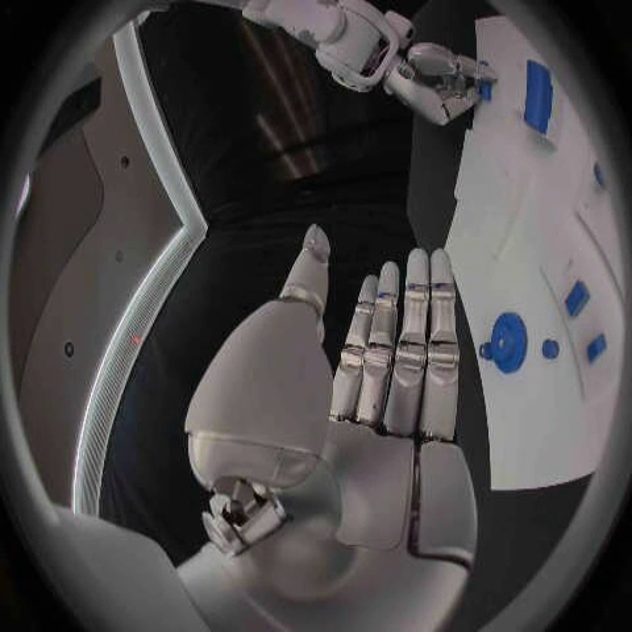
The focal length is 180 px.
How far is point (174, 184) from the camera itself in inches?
48.15

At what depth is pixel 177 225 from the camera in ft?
4.388

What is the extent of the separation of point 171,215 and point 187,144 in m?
0.557

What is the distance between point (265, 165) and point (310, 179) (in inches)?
13.79

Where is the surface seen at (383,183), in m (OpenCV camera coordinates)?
(0.407, -0.665, 0.962)

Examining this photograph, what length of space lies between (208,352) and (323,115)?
49.74 inches

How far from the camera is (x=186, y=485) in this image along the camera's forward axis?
558mm

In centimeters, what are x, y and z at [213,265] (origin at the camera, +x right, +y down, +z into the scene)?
(-82.2, -32.4, 125.4)

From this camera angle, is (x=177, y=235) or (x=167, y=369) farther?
(x=177, y=235)

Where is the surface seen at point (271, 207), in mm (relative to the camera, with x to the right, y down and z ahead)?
(-373, -700, 1311)

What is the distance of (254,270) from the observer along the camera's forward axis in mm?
1057

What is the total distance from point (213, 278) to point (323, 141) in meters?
1.046

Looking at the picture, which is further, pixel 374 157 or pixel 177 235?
pixel 177 235

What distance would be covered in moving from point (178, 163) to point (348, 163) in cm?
158.7

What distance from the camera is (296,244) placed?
3.460 feet

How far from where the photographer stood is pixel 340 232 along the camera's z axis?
99.9 centimetres

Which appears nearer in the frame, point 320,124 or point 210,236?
point 320,124

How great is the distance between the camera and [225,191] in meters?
1.312

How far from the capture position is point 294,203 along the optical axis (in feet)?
4.068

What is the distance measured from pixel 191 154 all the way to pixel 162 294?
3.439ft

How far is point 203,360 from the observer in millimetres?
860
